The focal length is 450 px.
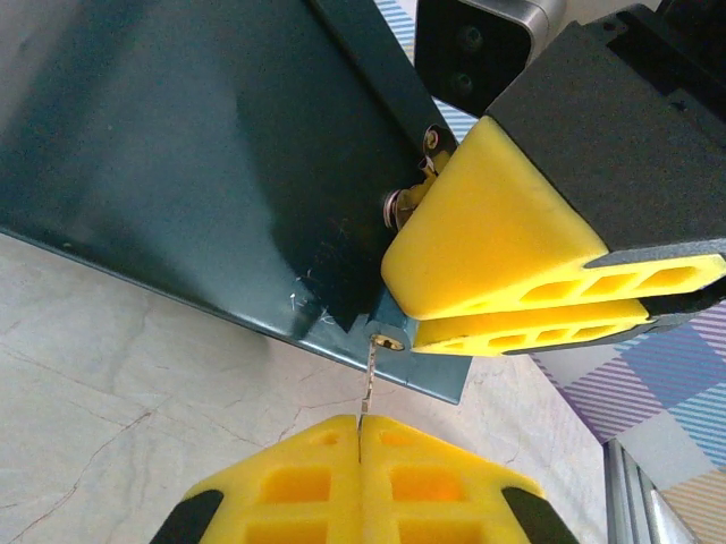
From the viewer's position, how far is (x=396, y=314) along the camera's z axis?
0.098 meters

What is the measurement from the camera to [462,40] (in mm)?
149

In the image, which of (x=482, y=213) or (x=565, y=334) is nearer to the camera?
(x=482, y=213)

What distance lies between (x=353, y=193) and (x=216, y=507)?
7.1cm

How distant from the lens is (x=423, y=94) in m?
0.114

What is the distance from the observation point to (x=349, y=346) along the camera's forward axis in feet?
0.379

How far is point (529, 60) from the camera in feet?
0.465

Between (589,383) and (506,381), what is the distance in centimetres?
22.6

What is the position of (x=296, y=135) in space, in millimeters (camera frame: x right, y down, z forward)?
(-12, -29, 92)

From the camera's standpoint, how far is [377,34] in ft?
0.320

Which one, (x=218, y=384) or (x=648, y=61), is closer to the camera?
(x=648, y=61)

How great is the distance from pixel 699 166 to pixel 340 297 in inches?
2.98

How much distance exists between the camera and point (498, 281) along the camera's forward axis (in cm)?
8.2

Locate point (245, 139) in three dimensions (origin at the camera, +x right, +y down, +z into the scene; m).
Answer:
(-0.021, -0.026, 0.085)

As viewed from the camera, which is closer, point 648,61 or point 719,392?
point 648,61

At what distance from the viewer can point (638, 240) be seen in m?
0.073

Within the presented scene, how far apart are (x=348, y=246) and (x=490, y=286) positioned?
38 millimetres

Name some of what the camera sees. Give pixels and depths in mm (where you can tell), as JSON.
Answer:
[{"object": "table", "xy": [125, 385], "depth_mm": 177}, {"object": "key", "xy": [371, 367]}, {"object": "padlock", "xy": [389, 325], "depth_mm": 97}]
